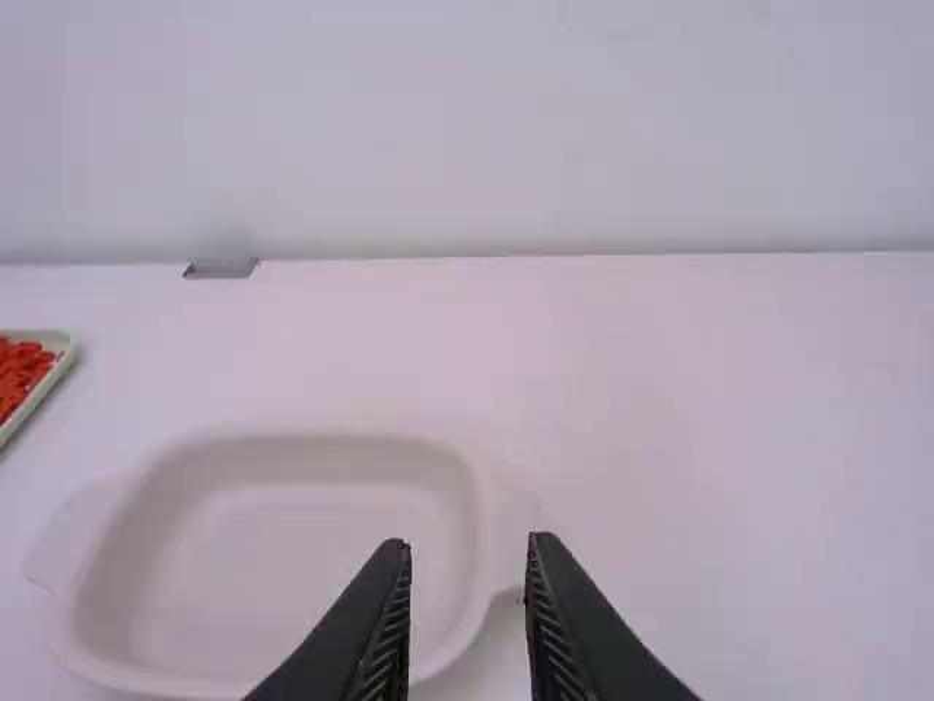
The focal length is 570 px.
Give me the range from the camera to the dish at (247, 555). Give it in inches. 11.8
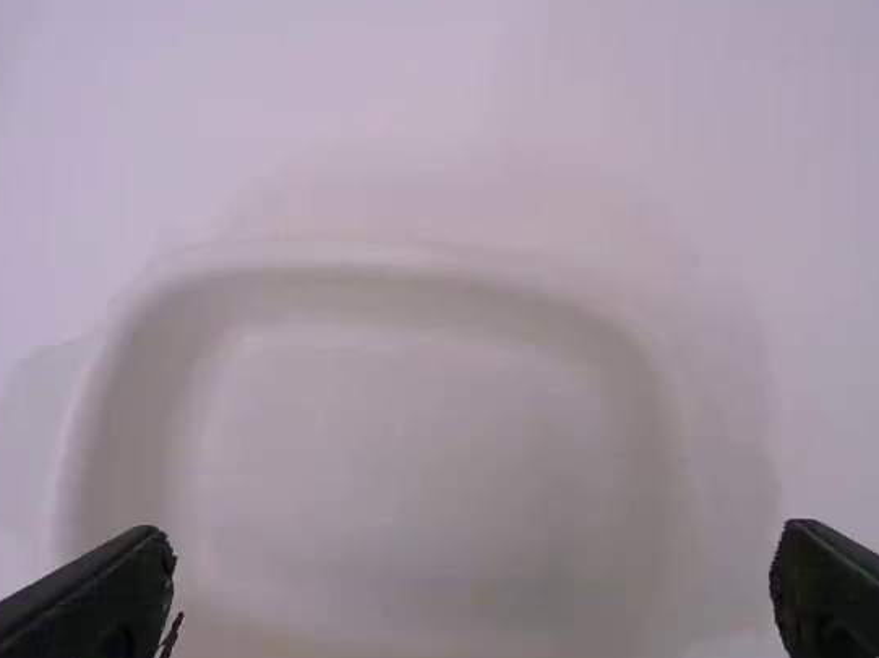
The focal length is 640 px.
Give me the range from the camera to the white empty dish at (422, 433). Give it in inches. 8.9
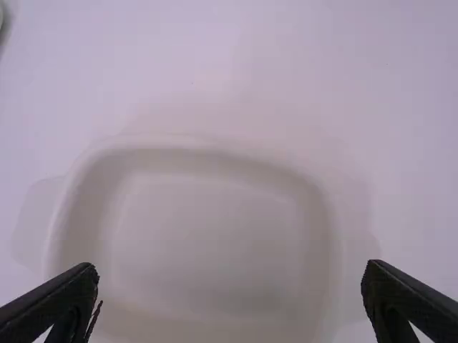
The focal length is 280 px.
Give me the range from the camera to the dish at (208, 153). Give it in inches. 7.9
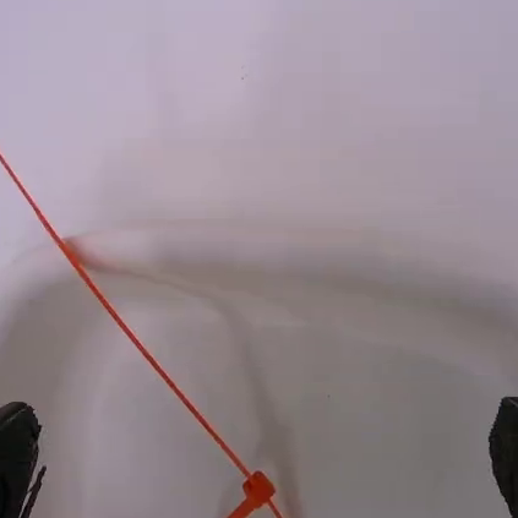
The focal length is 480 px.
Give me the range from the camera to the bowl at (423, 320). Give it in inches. 6.1
